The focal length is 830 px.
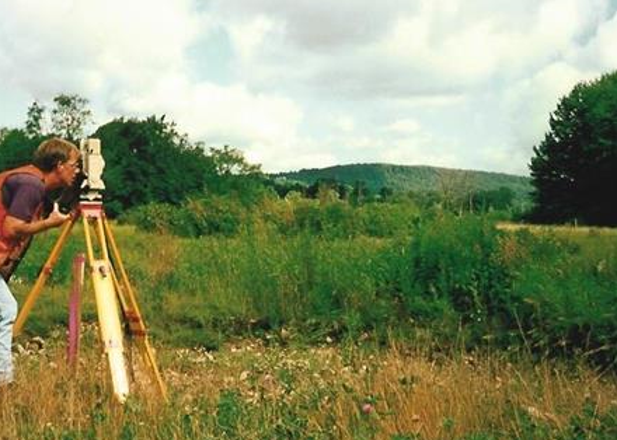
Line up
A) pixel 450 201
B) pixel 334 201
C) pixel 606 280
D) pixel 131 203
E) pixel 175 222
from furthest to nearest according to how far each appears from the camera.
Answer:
pixel 131 203, pixel 175 222, pixel 334 201, pixel 450 201, pixel 606 280

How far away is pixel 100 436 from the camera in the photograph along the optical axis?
159 inches

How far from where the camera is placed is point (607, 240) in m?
11.9

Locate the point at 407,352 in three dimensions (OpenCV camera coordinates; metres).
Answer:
(0.80, 1.08, 6.75)

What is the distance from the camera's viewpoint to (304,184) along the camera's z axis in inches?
631

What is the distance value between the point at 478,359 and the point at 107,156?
3035cm

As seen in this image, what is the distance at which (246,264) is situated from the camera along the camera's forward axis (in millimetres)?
10307

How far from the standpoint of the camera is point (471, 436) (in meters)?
3.75

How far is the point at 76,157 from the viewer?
518cm

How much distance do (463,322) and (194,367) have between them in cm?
290

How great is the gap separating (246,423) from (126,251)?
11.1m

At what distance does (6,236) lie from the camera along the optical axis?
16.5ft

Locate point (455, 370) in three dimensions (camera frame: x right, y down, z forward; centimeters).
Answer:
(94, 97, 537)

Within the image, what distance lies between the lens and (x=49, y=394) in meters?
4.77

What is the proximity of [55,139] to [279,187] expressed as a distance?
14587mm

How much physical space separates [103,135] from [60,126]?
59.3 feet

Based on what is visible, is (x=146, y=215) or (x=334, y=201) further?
(x=146, y=215)

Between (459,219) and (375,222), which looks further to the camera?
(375,222)

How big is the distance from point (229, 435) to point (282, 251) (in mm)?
6103

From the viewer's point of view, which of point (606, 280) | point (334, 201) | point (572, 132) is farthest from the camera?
point (572, 132)

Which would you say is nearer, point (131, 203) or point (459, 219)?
point (459, 219)

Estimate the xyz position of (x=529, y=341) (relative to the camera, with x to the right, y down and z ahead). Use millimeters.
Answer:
(1922, 1057, 7279)

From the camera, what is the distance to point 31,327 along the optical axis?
8994mm
